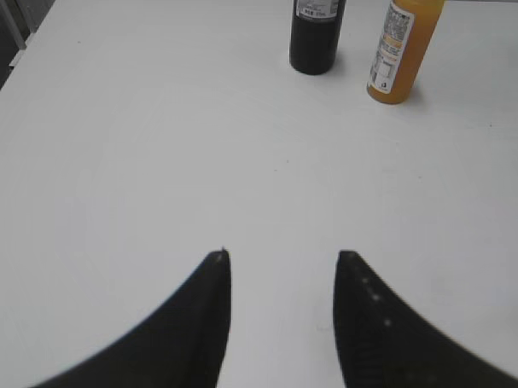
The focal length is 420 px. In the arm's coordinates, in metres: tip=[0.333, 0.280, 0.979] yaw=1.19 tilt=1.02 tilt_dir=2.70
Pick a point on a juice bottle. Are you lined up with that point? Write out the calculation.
Juice bottle: at (418, 0)
Where the gripper would land if lowered vertically: below the picture
Error right in the picture ≈ 0.147 m
Error up in the picture ≈ 0.343 m
Picture right, in the arm's axes = (cos(yaw), sin(yaw)) = (cos(1.19), sin(1.19)) = (0.372, 0.928)
Picture up, in the arm's axes = (-sin(yaw), cos(yaw)) = (-0.928, 0.372)
Move = error right × picture right + error up × picture up = 0.147 × (0.372, 0.928) + 0.343 × (-0.928, 0.372) = (-0.264, 0.264) m
New position = tip + move = (0.333, 0.280) + (-0.264, 0.264) = (0.069, 0.544) m
Distance to move = √((-0.264)² + 0.264²) = 0.373 m
Lined up (within 0.02 m)? 0.373 ≥ 0.02, so no
